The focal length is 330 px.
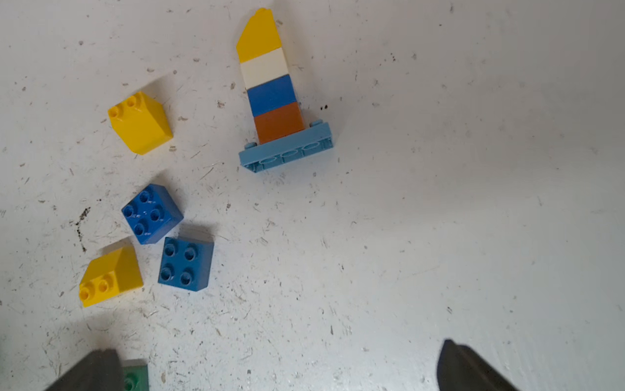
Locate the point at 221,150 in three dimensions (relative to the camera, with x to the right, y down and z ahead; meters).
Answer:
(-0.075, -0.035, 0.262)

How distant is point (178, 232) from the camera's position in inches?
10.15

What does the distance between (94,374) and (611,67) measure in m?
0.328

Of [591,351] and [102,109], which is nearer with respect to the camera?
[591,351]

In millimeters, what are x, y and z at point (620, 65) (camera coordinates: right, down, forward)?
(203, -81, 243)

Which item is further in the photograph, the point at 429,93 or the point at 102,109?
the point at 102,109

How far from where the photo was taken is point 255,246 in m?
0.251

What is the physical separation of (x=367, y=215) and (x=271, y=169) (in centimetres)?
7.8

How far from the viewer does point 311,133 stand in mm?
217

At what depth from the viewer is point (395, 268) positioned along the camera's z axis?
0.786ft

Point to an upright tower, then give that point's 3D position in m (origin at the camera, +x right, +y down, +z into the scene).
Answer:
(270, 99), at (-0.030, -0.062, 0.225)

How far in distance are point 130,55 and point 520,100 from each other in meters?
0.316

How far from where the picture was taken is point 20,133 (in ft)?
0.932

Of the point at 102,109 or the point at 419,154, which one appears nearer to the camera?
the point at 419,154

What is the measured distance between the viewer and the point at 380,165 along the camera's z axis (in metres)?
0.248

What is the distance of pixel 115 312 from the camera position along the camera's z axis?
0.257 meters

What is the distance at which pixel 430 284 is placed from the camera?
23.7 cm

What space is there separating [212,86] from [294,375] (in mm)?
218
